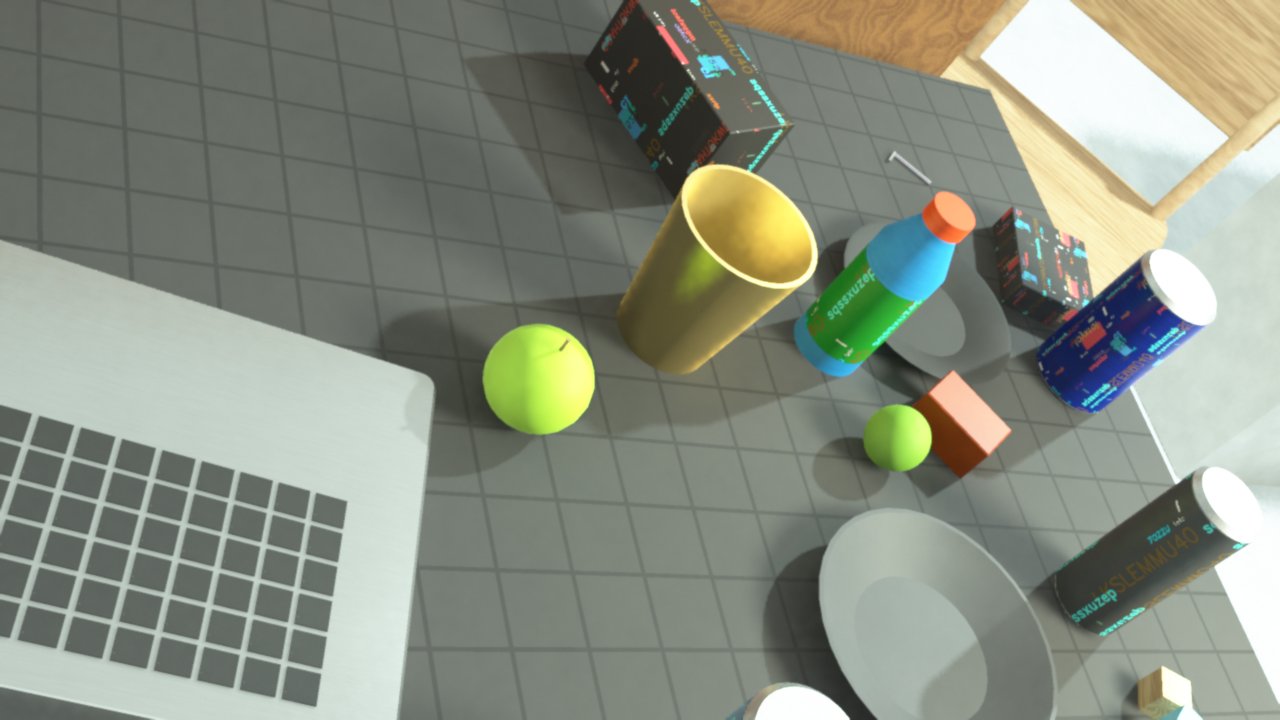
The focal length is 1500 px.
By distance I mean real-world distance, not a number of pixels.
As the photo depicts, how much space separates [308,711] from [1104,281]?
1.681 meters

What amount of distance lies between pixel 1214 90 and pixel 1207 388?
72.1cm

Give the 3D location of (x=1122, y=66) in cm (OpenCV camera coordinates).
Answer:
(117.8, -71.7, 365.9)

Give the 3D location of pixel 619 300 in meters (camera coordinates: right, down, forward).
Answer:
(-0.013, -0.037, 0.944)

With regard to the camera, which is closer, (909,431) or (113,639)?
(113,639)

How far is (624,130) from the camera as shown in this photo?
1047 mm

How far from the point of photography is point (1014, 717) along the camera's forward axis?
0.879 meters

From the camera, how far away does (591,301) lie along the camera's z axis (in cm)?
93.1

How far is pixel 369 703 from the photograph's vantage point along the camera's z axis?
688 mm

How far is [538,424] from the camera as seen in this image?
81.4 cm

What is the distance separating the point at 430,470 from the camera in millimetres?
796

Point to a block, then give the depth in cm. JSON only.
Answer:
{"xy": [1162, 693], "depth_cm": 94.1}

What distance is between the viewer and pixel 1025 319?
45.32 inches

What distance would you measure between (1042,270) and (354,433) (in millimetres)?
606

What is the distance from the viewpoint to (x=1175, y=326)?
1.035 meters

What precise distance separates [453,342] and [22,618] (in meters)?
0.296

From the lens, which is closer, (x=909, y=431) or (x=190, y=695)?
(x=190, y=695)

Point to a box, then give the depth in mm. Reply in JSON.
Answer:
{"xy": [686, 89], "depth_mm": 999}

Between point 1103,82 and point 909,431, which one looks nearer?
point 909,431
